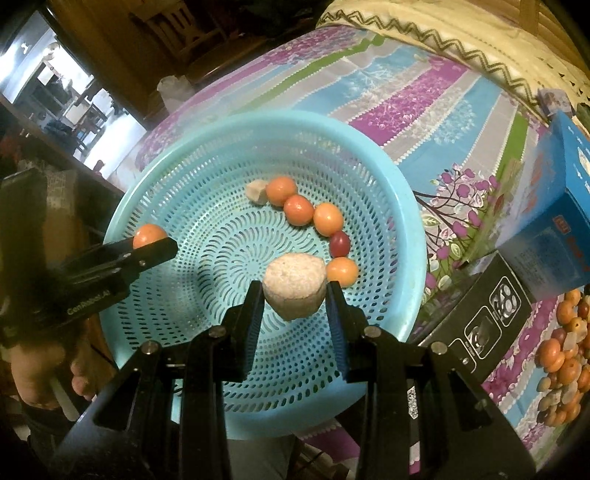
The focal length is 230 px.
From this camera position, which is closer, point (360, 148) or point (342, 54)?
point (360, 148)

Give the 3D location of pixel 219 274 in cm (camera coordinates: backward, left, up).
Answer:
(-29.2, 9.7, -5.3)

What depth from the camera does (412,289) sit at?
141 mm

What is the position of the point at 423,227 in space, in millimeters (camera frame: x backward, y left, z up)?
(-157, -104, 6)

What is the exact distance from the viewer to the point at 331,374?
14.8 cm

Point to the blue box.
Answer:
[553, 206]

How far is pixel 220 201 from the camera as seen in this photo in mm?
338

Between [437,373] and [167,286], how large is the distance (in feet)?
1.044

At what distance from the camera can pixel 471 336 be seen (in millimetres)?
116

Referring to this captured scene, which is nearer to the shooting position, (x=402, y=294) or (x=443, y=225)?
(x=402, y=294)

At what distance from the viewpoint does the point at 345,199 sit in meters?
0.263

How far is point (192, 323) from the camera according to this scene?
265 mm

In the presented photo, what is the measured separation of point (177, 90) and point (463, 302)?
1.474 m

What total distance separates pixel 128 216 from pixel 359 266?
0.980ft

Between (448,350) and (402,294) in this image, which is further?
(402,294)

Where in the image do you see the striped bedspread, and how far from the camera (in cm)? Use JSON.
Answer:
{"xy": [424, 107], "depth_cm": 32.9}

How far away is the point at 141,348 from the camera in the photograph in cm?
6.4

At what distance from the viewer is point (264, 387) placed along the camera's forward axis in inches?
7.16

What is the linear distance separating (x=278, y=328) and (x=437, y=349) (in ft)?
0.684
